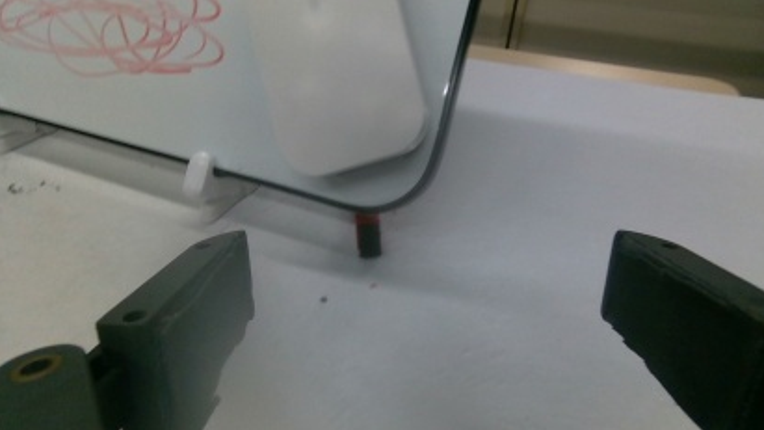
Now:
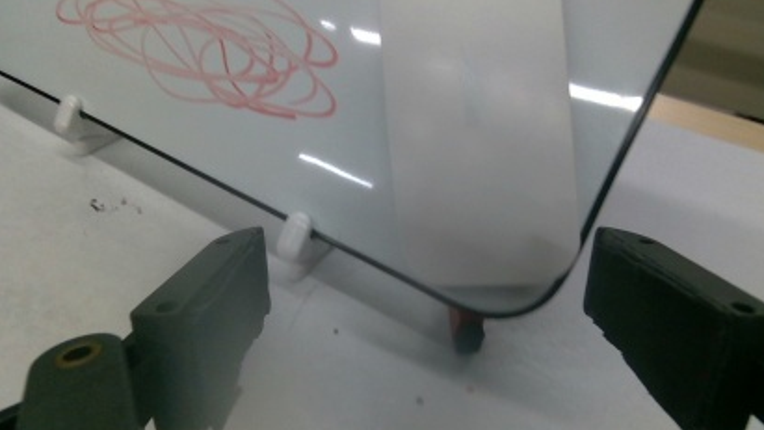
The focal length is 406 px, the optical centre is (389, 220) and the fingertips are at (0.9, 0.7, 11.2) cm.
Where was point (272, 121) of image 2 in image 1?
[170, 78]
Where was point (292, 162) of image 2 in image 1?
[193, 111]
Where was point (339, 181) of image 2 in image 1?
[234, 118]
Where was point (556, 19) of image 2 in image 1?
out of view
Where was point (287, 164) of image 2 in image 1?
[188, 114]
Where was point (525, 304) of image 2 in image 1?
[408, 189]
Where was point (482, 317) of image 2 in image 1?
[377, 221]
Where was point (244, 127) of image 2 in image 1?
[146, 89]
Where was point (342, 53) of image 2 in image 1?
[224, 4]
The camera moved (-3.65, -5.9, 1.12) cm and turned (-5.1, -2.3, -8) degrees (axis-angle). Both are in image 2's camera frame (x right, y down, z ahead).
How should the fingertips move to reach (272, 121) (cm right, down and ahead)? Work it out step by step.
Same point in image 1: (170, 78)
Lens distortion: small
With the camera's turn undone = (170, 78) rotated by (5.1, 2.3, 8) degrees = (207, 10)
Shift in y = 10 - 121 = -111 px
Pixels from centre = 10 - 220 = -210 px
Depth = (focal length * move down - pixels from centre * move ahead) / shift = (406 * (-5.9) - (-210) * 1.12) / (-111) = (-2395.4 - (-235.2)) / (-111) = -2160.2 / (-111) = 19.5 cm
Right of the camera = (x - centre x) * depth / focal length = (272 - 389) * 19.5 / 406 = -5.6 cm
Down from the camera = (y - centre y) * depth / focal length = (121 - 220) * 19.5 / 406 = -4.8 cm
From the fingertips = (right, down, depth) - fingertips = (-5.6, -4.8, 19.5) - (0.9, 0.7, 11.2) = (-6.5, -5.5, 8.3) cm
Between the fingers? no
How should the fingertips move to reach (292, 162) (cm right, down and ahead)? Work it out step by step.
Same point in image 1: (193, 111)
Lens distortion: small
With the camera's turn undone = (193, 111) rotated by (5.1, 2.3, 8) degrees = (227, 48)
Shift in y = 48 - 162 = -114 px
Pixels from centre = 48 - 220 = -172 px
Depth = (focal length * move down - pixels from centre * move ahead) / shift = (406 * (-5.9) - (-172) * 1.12) / (-114) = (-2395.4 - (-192.64)) / (-114) = -2202.76 / (-114) = 19.3 cm
Right of the camera = (x - centre x) * depth / focal length = (292 - 389) * 19.3 / 406 = -4.6 cm
Down from the camera = (y - centre y) * depth / focal length = (162 - 220) * 19.3 / 406 = -2.8 cm
From the fingertips = (right, down, depth) - fingertips = (-4.6, -2.8, 19.3) - (0.9, 0.7, 11.2) = (-5.5, -3.5, 8.1) cm
Between the fingers? no
